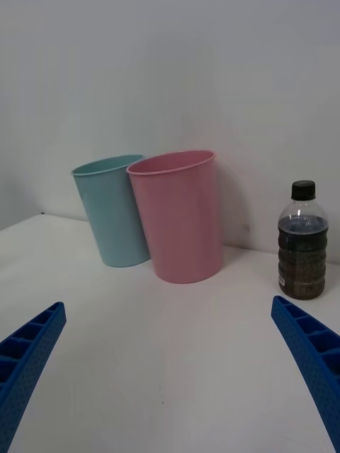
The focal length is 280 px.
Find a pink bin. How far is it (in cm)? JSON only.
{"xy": [177, 205], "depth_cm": 47.6}
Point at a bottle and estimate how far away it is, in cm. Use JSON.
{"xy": [302, 230], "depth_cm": 39.2}
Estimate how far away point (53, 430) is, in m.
0.320
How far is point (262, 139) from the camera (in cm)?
50.0
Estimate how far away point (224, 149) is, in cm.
54.9
